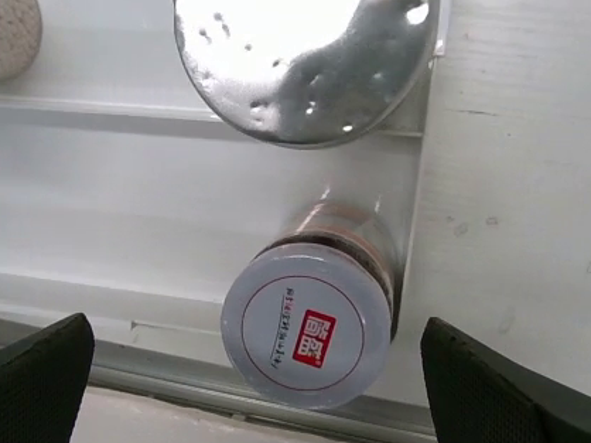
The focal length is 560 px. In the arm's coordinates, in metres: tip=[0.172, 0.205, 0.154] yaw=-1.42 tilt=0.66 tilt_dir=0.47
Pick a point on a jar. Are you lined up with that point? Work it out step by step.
Jar: at (308, 310)
Spot straight below the gripper: (292, 283)
Offset right in the picture ≈ 0.006 m
Offset up in the picture ≈ -0.009 m
Picture right, in the arm's axes = (cos(yaw), sin(yaw)) = (cos(-1.42), sin(-1.42)) = (0.150, -0.989)
Picture up, in the arm's axes = (-sin(yaw), cos(yaw)) = (0.989, 0.150)
Move = offset right × picture right + offset up × picture up = 0.006 × (0.150, -0.989) + (-0.009) × (0.989, 0.150) = (-0.008, -0.007) m
Target = tip + move = (0.172, 0.205) + (-0.008, -0.007) = (0.164, 0.198) m
Length of the move = √((-0.008)² + (-0.007)²) = 0.011 m
Lined up (within 0.02 m)? 0.011 < 0.02, so yes
